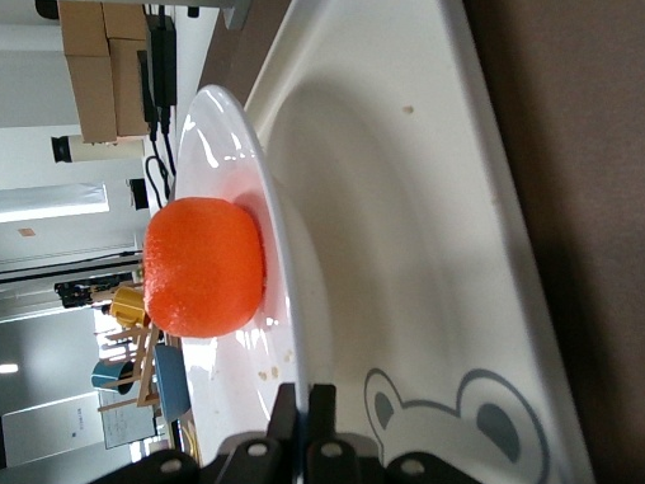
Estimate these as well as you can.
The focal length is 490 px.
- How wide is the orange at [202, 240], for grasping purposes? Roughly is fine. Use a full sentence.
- The orange at [202, 240] measures 5 centimetres across.
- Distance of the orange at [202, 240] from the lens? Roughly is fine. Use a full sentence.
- Measured from the camera, the orange at [202, 240] is 21 centimetres away.
